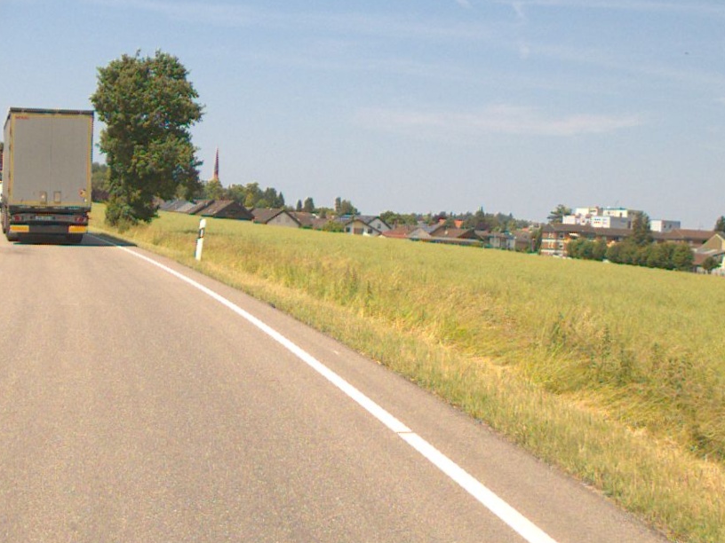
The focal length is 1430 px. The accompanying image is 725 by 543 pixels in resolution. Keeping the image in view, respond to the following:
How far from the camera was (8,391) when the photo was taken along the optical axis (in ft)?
36.2

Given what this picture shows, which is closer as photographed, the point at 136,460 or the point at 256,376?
the point at 136,460

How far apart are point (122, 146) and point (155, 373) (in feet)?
214

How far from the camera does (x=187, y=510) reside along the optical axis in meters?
7.18

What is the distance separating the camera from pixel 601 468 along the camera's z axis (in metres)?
8.52

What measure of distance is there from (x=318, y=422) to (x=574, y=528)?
3367 mm

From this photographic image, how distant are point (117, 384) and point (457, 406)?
2.80 m

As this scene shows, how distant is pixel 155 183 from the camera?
76853 mm

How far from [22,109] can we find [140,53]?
122ft

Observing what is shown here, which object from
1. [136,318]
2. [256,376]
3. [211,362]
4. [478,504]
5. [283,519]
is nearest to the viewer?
[283,519]

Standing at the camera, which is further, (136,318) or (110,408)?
(136,318)

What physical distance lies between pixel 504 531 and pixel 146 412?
4045 mm

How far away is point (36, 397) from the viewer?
1086 cm

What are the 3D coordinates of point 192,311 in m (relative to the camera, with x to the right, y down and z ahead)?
(-2.28, 0.52, 19.22)

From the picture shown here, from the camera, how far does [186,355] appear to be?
14127mm

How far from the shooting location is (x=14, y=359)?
43.8 ft

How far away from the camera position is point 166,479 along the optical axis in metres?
7.93

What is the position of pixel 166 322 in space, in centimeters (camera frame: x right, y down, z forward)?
(-242, 60, 1767)

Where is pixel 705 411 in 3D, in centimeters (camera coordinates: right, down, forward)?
(326, 127, 1443)

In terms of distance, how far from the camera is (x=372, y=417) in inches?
409

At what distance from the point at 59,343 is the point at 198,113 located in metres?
64.8

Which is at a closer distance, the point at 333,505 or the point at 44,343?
the point at 333,505

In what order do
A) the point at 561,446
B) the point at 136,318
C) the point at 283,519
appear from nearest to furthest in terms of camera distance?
the point at 283,519 < the point at 561,446 < the point at 136,318
